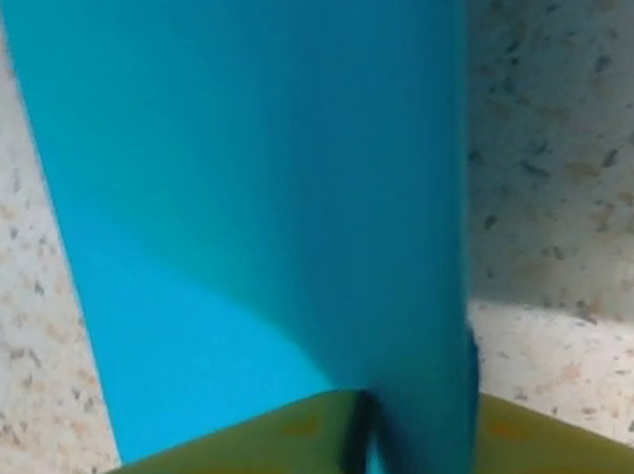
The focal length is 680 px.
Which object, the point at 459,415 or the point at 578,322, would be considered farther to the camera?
the point at 578,322

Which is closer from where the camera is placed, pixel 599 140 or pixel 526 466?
pixel 526 466

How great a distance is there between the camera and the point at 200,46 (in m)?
0.102

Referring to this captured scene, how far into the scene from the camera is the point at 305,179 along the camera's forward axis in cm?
10.4

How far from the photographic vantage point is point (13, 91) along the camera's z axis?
0.398 feet

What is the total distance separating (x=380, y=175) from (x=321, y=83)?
0.052 ft

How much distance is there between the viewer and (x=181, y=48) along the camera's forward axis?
0.338 feet

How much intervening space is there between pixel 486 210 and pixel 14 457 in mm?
127

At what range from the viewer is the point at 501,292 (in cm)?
10.7

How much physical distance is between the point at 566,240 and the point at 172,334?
0.072 meters

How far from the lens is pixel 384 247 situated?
102mm

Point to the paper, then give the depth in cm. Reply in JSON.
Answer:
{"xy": [237, 70], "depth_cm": 10.1}

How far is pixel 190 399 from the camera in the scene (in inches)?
5.37

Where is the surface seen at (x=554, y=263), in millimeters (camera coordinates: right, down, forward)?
(36, 4, 102)

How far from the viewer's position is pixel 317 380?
0.390ft

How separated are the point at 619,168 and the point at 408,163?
30 millimetres

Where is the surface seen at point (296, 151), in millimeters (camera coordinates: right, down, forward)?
(-3, -13, 102)

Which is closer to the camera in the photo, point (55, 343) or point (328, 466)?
point (328, 466)
